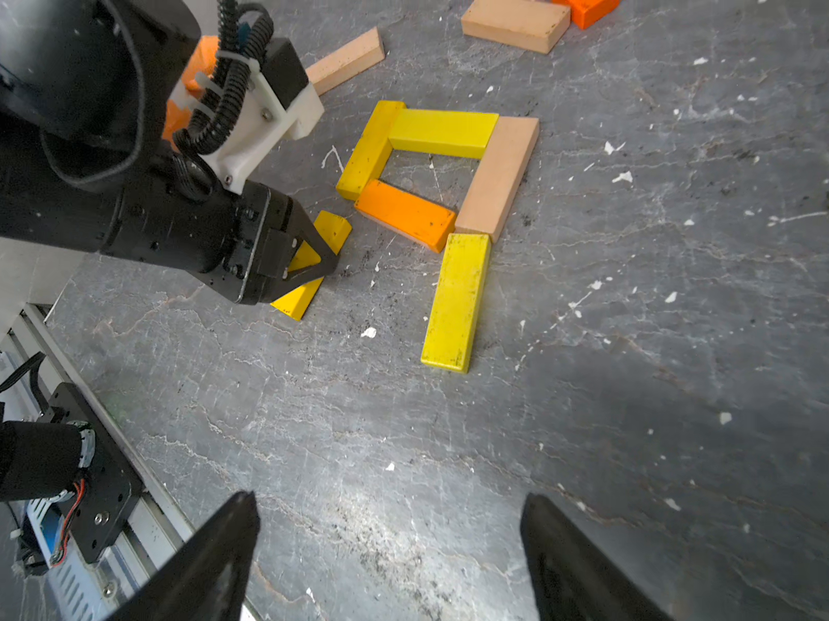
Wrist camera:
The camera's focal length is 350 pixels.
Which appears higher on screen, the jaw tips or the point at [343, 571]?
the jaw tips
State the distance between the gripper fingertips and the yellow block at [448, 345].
13.8 centimetres
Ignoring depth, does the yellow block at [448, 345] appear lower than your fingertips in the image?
no
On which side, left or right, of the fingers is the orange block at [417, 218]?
right
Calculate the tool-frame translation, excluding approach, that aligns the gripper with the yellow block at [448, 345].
right by 3.4 centimetres, down by 3.2 centimetres
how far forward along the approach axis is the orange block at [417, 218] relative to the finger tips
20.7 centimetres
